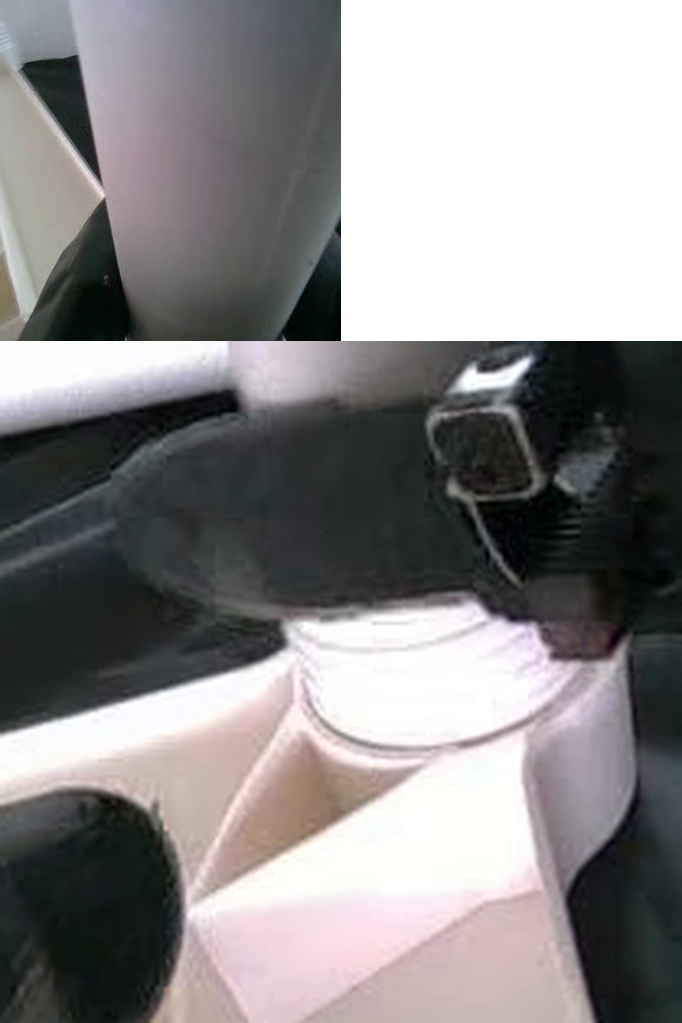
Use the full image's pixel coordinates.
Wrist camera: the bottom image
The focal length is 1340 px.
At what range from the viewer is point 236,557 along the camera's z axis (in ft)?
0.561

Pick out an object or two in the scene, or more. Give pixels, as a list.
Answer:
- corner socket (596, 772)

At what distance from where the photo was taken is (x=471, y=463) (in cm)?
12.7

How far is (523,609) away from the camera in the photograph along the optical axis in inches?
5.43

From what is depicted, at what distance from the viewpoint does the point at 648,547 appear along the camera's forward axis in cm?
13.3

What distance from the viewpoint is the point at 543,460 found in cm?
12.4

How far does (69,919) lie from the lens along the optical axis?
0.080 meters

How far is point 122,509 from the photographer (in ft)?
0.597

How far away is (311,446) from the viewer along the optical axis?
153mm
